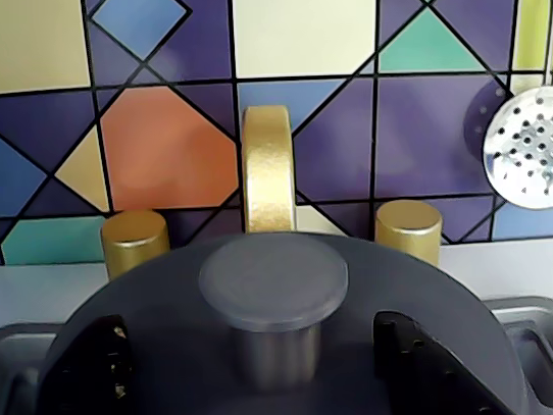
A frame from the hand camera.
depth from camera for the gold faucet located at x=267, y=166 8.6 in
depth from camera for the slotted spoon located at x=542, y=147 10.8 in
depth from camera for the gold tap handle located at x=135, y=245 10.7 in
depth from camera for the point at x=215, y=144 11.4 in
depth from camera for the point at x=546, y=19 10.4 in
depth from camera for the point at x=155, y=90 11.0 in
